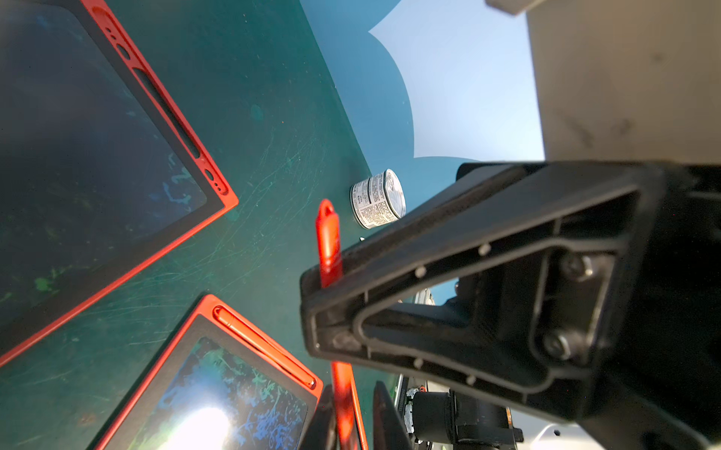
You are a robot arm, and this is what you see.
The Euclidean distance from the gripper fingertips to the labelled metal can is 28.4 cm.
